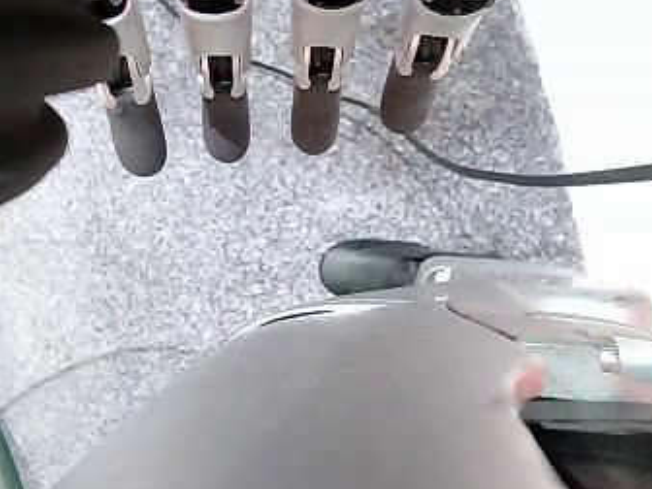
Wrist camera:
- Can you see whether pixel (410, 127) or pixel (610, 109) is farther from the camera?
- pixel (610, 109)
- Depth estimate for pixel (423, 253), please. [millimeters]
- around 615 millimeters
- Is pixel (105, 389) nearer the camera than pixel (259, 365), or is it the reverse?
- pixel (259, 365)
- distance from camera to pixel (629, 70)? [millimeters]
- around 633 millimeters
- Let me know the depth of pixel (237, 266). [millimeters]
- around 672 millimeters
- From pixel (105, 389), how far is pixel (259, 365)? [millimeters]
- around 615 millimeters
